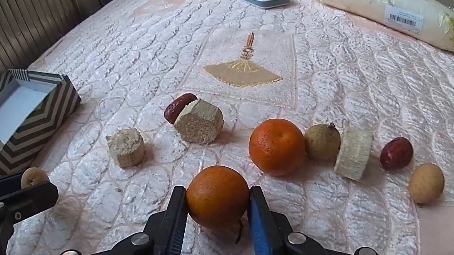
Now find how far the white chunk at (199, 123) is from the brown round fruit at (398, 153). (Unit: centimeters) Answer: They're about 13.6 centimeters apart.
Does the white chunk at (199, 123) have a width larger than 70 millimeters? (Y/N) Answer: N.
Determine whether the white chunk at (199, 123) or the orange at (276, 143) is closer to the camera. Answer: The orange, it seems.
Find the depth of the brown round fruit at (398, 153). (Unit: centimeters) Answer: Estimated at 12.0 centimeters.
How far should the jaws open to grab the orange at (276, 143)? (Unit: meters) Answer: 0.033 meters, roughly.
